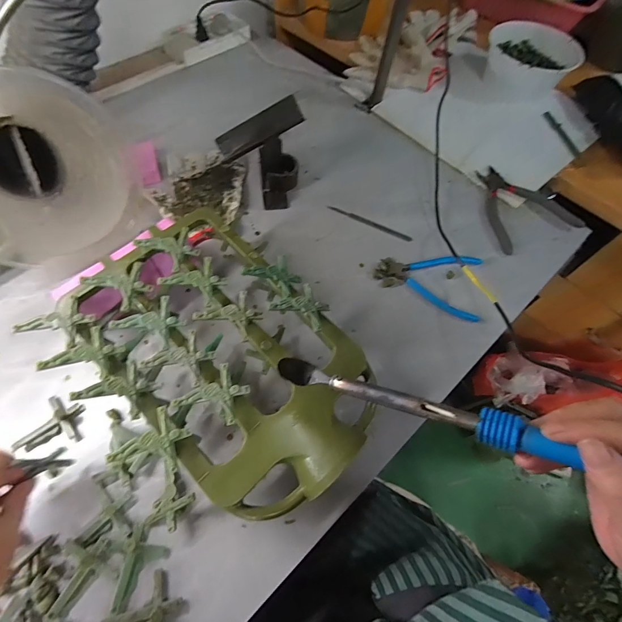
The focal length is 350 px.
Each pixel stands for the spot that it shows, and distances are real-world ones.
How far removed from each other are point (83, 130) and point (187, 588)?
1.736ft

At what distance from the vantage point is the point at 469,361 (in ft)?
1.45

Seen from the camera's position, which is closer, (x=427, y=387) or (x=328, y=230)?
(x=427, y=387)

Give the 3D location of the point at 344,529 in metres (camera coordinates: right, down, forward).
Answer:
(0.041, 0.269, 0.429)

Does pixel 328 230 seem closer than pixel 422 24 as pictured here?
Yes

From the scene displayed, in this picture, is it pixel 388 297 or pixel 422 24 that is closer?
pixel 388 297

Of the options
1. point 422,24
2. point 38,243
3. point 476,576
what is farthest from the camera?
point 422,24

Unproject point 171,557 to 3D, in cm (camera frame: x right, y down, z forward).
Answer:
(-13.4, 23.7, 33.5)

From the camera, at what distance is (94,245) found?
49.5 centimetres

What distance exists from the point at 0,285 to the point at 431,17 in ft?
3.30

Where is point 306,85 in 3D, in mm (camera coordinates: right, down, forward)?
(-10, -478, 741)

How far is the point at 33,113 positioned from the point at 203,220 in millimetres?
253

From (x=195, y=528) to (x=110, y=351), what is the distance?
19.4cm

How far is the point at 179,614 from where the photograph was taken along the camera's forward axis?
1.032ft

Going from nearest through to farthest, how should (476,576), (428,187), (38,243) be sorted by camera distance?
(476,576) → (38,243) → (428,187)

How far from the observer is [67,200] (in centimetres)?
51.2

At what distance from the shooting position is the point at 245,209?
553mm

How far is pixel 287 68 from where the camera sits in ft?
2.46

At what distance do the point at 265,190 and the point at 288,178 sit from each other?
5.7 cm

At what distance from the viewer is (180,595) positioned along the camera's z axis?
322 millimetres

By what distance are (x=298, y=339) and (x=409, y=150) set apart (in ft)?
1.35

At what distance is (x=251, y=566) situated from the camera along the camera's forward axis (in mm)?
336

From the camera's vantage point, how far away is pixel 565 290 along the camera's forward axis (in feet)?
2.40
